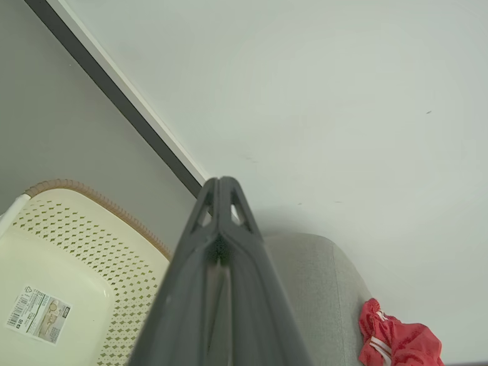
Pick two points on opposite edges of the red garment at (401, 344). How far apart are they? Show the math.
Actual size ≈ 13.5 cm
Endpoints: (364, 344), (440, 344)
Size in pixels = 440 − 364 = 76 px
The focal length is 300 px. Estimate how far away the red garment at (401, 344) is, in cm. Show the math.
Depth = focal length × actual size ÷ size in pixels = 300 × 13.5 ÷ 76 = 53.3 cm
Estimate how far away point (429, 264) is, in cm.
89.2
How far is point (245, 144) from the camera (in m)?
0.70
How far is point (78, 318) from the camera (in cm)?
47.8
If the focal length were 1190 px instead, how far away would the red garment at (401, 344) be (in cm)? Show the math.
Depth = focal length × actual size ÷ size in pixels = 1190 × 13.5 ÷ 76 = 211.4 cm
